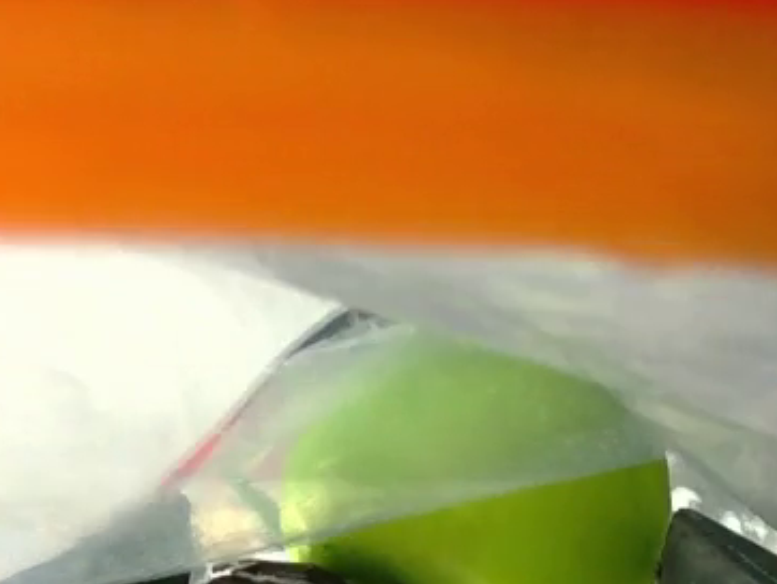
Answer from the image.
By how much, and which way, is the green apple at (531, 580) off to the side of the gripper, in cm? Roughly 1.8 cm to the right.
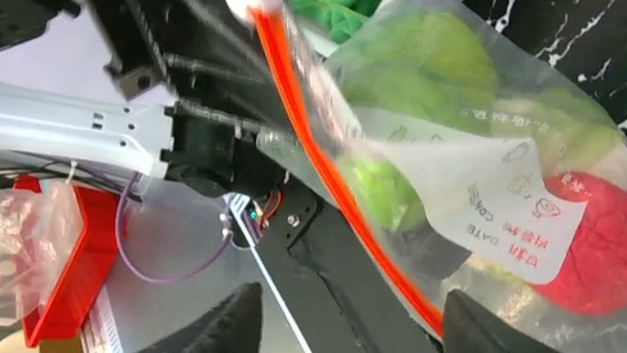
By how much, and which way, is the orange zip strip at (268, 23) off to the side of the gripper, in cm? Roughly 2.6 cm to the left.
